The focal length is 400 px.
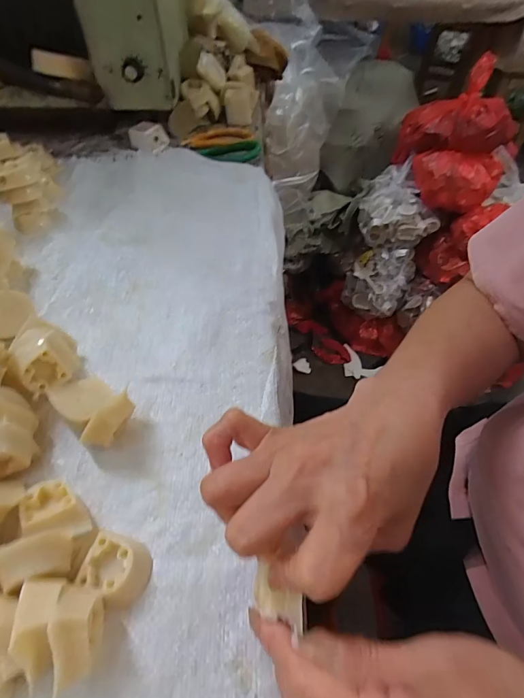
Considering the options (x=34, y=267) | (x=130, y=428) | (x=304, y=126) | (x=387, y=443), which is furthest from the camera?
(x=304, y=126)

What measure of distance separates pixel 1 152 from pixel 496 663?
0.614 metres

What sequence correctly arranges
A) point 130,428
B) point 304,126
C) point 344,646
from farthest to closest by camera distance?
point 304,126 → point 130,428 → point 344,646

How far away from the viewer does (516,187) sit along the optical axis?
1172mm

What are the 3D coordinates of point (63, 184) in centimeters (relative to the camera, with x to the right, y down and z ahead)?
(-25.0, -20.8, 51.0)

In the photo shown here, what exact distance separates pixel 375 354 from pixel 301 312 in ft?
0.872

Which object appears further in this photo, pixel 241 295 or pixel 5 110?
pixel 5 110

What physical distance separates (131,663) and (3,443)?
151 mm

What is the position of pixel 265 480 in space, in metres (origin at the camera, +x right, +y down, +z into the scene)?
(0.002, 0.061, 0.187)

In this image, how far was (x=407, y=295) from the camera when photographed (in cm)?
119.4

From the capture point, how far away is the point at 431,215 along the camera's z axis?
112.0 centimetres

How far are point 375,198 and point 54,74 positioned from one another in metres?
0.875

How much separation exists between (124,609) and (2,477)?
0.390ft

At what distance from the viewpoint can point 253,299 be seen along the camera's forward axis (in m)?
0.389

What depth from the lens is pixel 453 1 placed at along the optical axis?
4.655 ft

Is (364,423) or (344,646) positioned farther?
(364,423)

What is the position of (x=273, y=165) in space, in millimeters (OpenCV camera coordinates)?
(31, -476, 1049)

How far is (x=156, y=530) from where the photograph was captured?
10.30 inches

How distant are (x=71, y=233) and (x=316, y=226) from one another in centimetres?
85.0

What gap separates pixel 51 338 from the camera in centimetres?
30.9

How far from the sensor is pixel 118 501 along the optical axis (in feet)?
0.898

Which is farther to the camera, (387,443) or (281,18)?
(281,18)

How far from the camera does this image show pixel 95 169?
0.537m
